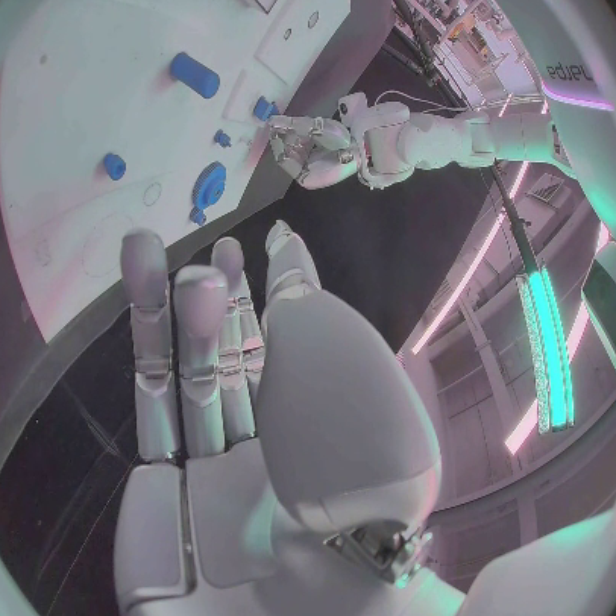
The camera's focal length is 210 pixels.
What's the range from the camera to pixel (131, 422)? Report lengths in mm. 549 millimetres
Range to pixel (399, 249)? Report lengths in mm. 1005 millimetres
Camera-wise, pixel (446, 421) or pixel (389, 214), which is closer? pixel (389, 214)
What's the spatial distance between pixel (399, 278) and pixel (131, 422)? Report lengths in mm. 1374 millimetres
From the camera's point of view, which is nearer: pixel (451, 411) or pixel (254, 199)? pixel (254, 199)
How far away from the viewer does pixel (399, 278) sit? Report lengths in mm. 1070 millimetres
Kindly provide the distance between pixel (389, 214) and pixel (399, 249). Report lengths in mm. 163 millimetres
Let me check the distance from pixel (254, 199) to pixel (446, 421). Report lengths in mm. 2908 millimetres
